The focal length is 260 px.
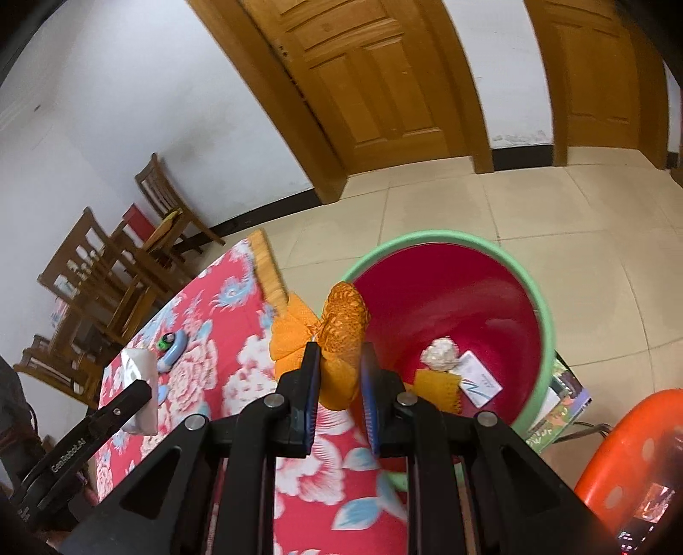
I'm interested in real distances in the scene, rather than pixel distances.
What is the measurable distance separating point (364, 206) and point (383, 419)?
134.6cm

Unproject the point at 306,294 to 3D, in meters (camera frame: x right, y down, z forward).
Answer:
(-0.143, 0.049, 1.135)

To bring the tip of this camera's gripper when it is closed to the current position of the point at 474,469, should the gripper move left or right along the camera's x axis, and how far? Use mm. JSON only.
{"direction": "right", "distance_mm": 36}

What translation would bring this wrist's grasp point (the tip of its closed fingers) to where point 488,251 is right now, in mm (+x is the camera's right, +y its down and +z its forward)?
(142, -67, 93)

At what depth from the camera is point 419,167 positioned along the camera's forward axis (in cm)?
134.2

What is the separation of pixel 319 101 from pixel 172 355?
146.8cm

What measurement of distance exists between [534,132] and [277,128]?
1284 mm

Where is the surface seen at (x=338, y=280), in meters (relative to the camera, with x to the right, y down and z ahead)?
(-0.002, -0.012, 1.097)

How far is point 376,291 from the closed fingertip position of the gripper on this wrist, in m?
0.194

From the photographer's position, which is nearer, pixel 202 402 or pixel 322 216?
pixel 202 402

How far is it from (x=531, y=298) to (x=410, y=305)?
0.177 metres

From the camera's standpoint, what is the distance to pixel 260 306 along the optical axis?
0.294 meters

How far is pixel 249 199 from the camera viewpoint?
5.381 feet

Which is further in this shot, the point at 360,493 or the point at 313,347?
the point at 360,493

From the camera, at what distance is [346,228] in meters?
1.294

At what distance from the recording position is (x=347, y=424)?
17.1 centimetres

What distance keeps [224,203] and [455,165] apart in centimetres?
152.8

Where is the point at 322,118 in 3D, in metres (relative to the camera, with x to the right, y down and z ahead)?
(-0.098, -0.963, 1.320)

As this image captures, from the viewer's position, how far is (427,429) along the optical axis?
0.063 meters

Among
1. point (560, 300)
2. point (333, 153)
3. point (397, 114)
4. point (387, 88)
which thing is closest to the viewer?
point (560, 300)

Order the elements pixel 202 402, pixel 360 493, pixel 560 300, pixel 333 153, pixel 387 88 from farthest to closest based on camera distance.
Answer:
pixel 333 153, pixel 387 88, pixel 560 300, pixel 202 402, pixel 360 493

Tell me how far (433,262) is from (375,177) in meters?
1.341

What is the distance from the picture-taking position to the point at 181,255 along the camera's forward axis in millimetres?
2237

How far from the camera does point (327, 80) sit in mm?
1111

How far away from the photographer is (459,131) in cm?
112.6

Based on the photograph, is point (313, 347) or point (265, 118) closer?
point (313, 347)

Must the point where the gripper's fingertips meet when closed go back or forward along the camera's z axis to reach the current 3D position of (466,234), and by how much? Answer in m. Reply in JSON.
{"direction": "forward", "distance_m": 0.108}
